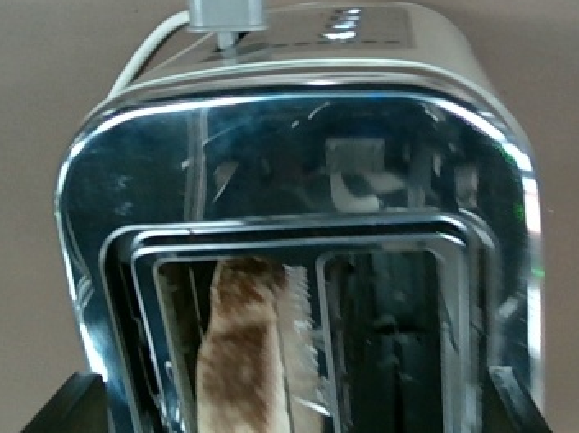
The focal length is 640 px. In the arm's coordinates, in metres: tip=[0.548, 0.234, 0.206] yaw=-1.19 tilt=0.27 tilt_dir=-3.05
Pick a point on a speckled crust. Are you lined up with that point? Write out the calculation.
Speckled crust: pixel (241, 389)
Spot straight below the gripper: (315, 301)
Gap right in the picture ≈ -0.017 m
Gap up in the picture ≈ -0.006 m
Picture right, in the arm's axes = (cos(yaw), sin(yaw)) = (cos(-1.19), sin(-1.19)) = (0.372, -0.928)
Picture up, in the arm's axes = (-sin(yaw), cos(yaw)) = (0.928, 0.372)
Move = gap right × picture right + gap up × picture up = -0.017 × (0.372, -0.928) + (-0.006) × (0.928, 0.372) = (-0.012, 0.014) m
Target = tip + move = (0.548, 0.234) + (-0.012, 0.014) = (0.536, 0.248) m
Length of the move = √((-0.012)² + 0.014²) = 0.018 m
Lined up (within 0.02 m)? 0.018 < 0.02, so yes
